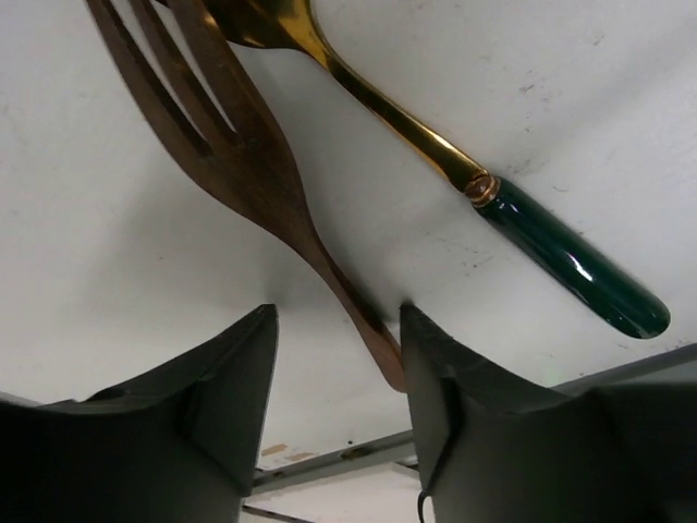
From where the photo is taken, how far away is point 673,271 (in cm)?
12.1

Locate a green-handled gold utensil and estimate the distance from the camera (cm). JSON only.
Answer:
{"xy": [566, 267], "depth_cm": 11.3}

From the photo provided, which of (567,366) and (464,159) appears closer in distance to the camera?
(464,159)

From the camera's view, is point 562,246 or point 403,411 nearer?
point 562,246

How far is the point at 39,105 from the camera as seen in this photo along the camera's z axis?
9.4 cm

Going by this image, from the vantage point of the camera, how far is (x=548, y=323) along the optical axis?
0.145 m

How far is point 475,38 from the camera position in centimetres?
7.7

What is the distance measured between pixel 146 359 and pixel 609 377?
0.196 meters

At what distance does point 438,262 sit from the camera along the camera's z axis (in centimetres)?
12.5

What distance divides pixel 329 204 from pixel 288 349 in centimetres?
8.0

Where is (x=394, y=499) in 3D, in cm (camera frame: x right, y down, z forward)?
(3.4, 18.5, 33.8)

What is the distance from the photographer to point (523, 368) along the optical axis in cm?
17.1

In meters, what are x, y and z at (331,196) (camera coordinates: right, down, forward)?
(-0.005, -0.018, 0.109)

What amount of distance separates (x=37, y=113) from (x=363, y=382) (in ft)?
0.488

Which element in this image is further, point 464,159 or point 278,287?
point 278,287

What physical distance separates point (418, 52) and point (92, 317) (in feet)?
0.497

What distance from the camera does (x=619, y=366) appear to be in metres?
0.165

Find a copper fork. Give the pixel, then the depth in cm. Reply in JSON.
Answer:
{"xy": [256, 163], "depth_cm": 9.7}

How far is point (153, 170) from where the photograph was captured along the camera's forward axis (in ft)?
0.347
